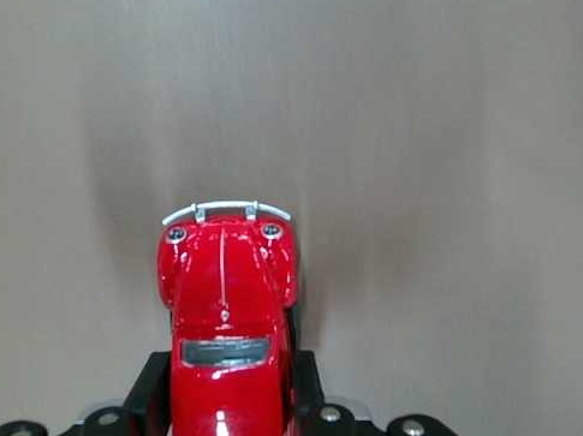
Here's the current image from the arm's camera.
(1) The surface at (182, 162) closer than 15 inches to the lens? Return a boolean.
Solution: true
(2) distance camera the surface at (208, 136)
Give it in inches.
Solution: 6.1 inches
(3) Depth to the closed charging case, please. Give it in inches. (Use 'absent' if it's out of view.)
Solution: absent
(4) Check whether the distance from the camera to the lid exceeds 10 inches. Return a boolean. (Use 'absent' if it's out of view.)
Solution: absent
